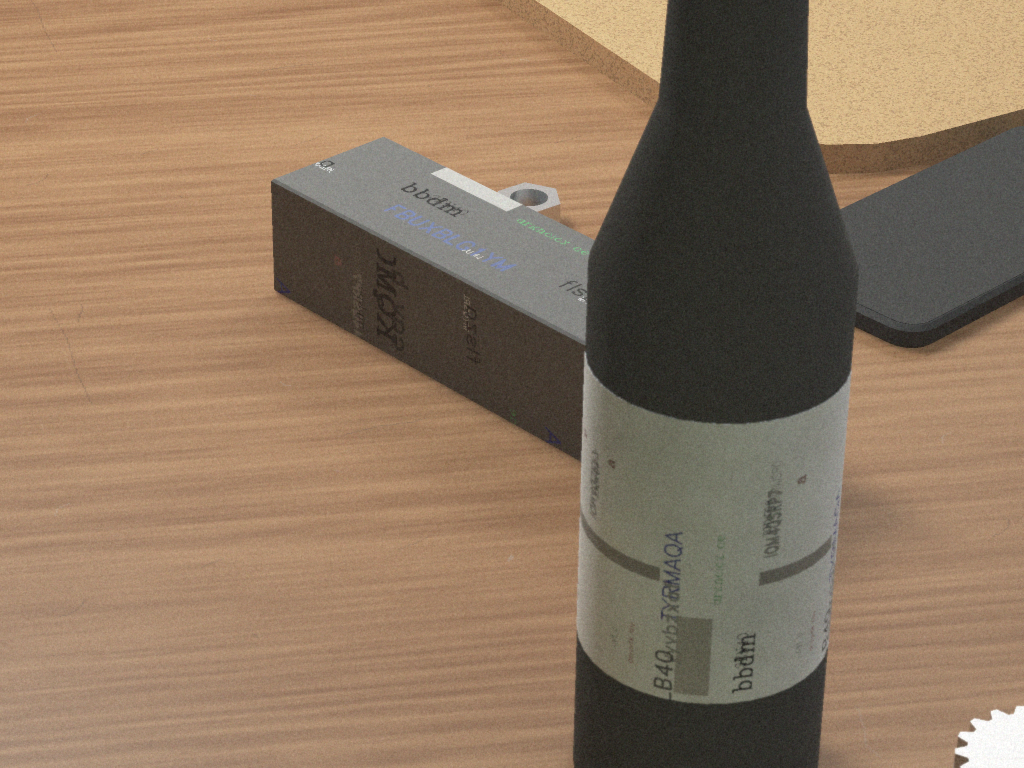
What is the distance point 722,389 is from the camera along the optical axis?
63.4 centimetres

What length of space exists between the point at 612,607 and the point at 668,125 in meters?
0.118

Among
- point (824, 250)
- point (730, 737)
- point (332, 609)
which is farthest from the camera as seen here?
point (332, 609)

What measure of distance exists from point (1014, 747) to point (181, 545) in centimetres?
23.5

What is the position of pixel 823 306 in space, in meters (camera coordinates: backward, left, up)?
(-0.634, -0.067, 0.017)

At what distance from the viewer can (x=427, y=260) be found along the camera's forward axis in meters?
0.862

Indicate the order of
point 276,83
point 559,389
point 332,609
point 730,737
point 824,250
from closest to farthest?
point 824,250
point 730,737
point 332,609
point 559,389
point 276,83

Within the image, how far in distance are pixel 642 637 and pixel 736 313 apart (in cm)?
8.8

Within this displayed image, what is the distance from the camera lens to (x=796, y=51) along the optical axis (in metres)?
0.616

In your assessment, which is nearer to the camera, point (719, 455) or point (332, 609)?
point (719, 455)

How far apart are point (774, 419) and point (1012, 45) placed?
48.7 cm

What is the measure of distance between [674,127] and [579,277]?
0.756 feet

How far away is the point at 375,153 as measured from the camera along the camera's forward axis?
3.024 feet

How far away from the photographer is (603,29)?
109.8cm

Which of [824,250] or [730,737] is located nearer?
[824,250]

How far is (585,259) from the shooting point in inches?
33.98

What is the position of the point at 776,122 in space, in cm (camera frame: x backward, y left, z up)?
(-62.0, -5.6, 5.5)

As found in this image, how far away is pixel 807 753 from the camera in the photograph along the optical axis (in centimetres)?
70.1

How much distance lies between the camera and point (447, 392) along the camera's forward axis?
2.868 feet

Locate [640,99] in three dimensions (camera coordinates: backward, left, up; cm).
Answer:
(-105.3, -4.6, 10.2)

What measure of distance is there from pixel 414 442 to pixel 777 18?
271 millimetres

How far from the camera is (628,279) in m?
0.634

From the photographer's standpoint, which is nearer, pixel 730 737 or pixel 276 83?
pixel 730 737
